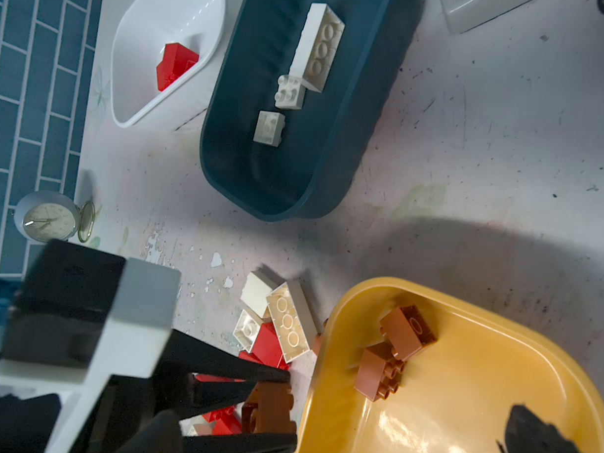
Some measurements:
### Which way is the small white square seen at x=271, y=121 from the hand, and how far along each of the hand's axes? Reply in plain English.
6.6 cm left, 2.8 cm up and 31.2 cm forward in the hand's frame.

